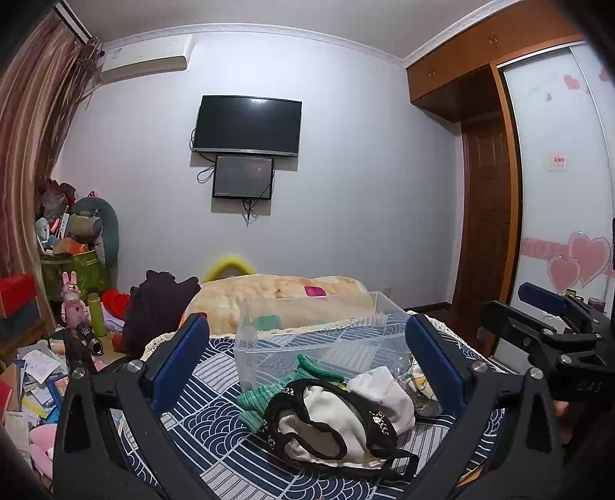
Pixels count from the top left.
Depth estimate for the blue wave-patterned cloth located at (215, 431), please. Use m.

0.19 metres.

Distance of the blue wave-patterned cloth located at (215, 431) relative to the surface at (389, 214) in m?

1.93 metres.

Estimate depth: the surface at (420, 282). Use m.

2.09 metres.

